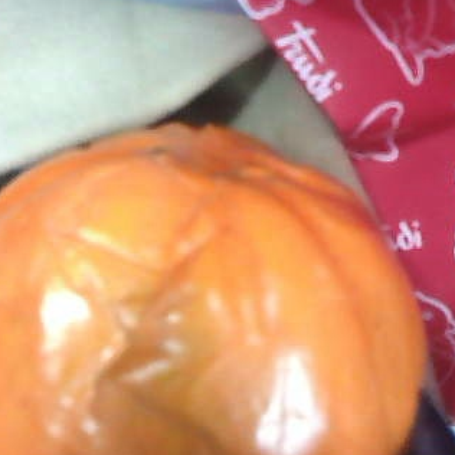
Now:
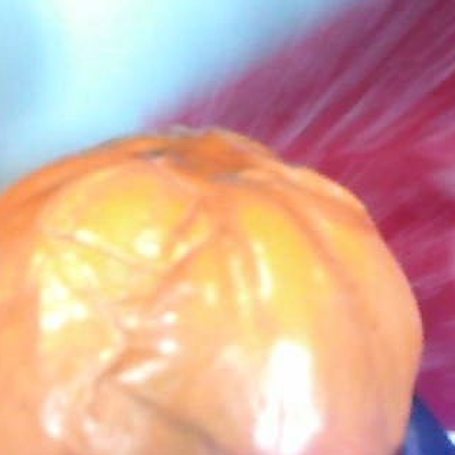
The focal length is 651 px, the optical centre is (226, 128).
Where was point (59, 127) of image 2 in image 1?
out of view
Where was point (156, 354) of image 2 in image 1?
moved
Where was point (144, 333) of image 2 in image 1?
moved
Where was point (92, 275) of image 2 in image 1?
moved
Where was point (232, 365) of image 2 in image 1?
moved
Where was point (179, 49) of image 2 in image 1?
out of view
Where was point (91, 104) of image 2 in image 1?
out of view
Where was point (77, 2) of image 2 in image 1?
out of view
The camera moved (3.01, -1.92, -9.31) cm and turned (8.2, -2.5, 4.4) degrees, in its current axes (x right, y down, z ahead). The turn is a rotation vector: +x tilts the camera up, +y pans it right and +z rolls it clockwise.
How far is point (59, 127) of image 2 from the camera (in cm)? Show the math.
In image 1: out of view, so can't triangulate
Depth ≈ 24.2 cm
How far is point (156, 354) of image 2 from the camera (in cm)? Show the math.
In image 1: it moved, so can't triangulate
Depth ≈ 7.6 cm
